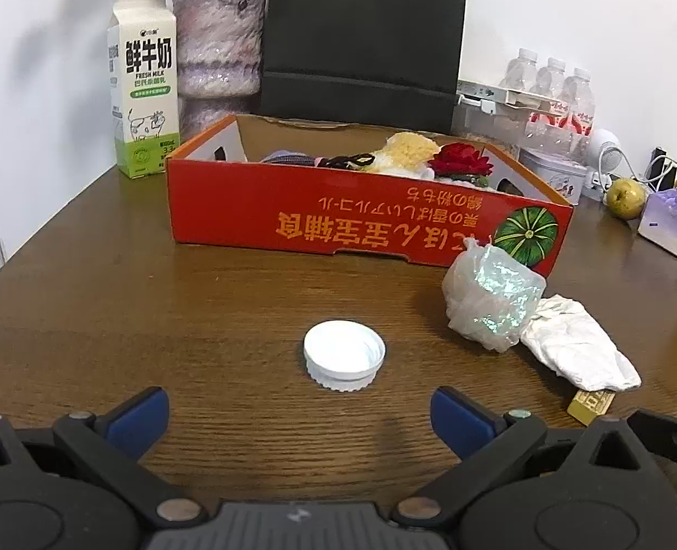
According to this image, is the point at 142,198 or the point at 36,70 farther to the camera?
the point at 36,70

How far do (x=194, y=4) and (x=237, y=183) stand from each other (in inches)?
11.70

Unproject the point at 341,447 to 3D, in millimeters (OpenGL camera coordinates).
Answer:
(2, -75, -168)

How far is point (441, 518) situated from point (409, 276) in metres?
0.249

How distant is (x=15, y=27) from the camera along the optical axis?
1.418 ft

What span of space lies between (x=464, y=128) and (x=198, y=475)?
0.524m

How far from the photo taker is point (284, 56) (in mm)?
456

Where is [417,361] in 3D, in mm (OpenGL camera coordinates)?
(44, -47, -223)

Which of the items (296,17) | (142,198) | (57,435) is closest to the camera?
(57,435)

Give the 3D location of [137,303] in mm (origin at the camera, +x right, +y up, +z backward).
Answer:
(-127, -17, -238)

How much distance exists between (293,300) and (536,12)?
0.648 m

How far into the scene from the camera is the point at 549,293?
1.015ft

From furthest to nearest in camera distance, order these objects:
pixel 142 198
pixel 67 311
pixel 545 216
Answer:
1. pixel 142 198
2. pixel 545 216
3. pixel 67 311

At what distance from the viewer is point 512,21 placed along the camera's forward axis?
1.770ft

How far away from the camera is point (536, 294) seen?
0.213 metres

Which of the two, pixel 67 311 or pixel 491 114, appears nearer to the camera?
pixel 67 311

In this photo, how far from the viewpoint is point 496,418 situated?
104 millimetres

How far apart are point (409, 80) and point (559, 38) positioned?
0.347 m

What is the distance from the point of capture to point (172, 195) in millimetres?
288

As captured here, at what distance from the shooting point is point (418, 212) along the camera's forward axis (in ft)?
0.967

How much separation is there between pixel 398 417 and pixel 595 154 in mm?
661

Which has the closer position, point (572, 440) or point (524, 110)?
point (572, 440)

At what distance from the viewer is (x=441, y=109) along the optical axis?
1.629ft
